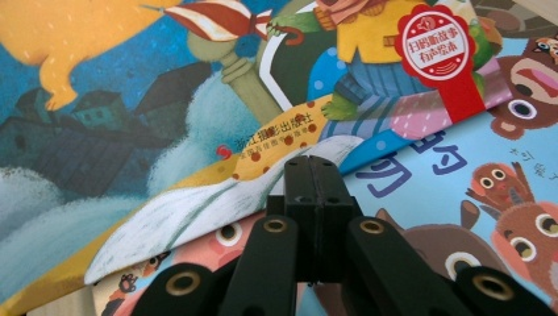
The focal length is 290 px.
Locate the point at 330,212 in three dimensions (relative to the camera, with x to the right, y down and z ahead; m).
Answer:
(0.012, 0.013, 0.068)

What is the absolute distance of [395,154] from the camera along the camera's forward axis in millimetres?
120

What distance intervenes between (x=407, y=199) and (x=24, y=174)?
13.0 centimetres

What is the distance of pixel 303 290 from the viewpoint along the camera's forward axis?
0.096 meters

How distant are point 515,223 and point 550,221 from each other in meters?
0.012

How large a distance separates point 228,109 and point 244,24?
3.0 cm

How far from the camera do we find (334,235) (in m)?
0.069

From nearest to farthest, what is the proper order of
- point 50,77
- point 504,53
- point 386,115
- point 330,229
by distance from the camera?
point 330,229 < point 50,77 < point 386,115 < point 504,53

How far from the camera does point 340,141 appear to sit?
0.364 ft

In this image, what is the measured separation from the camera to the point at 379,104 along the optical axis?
116 mm

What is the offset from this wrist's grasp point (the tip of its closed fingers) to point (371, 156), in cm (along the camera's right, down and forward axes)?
(2.9, -0.7, 0.5)

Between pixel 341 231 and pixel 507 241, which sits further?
pixel 507 241

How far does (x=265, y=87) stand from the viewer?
0.325 ft

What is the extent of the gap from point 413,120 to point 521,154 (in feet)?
0.149

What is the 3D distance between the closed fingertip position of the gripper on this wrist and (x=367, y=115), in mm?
37

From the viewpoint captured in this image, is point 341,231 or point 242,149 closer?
point 341,231

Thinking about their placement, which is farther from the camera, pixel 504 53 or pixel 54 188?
pixel 504 53

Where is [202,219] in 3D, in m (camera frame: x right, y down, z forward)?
(-0.025, 0.020, 0.092)

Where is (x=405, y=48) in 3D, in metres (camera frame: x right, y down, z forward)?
(0.053, -0.046, 0.119)

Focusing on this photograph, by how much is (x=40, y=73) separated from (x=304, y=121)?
8.6 centimetres

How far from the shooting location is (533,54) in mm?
145

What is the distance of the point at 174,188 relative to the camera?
0.304ft

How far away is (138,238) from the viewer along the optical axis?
9.3cm

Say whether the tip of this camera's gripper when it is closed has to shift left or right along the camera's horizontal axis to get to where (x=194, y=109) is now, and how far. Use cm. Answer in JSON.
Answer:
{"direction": "left", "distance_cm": 3.7}

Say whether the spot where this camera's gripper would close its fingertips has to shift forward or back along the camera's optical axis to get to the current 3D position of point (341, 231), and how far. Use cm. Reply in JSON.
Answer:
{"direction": "back", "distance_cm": 4.3}

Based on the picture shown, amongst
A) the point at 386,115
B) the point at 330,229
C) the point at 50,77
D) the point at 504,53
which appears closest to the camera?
the point at 330,229

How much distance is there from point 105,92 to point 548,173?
166mm
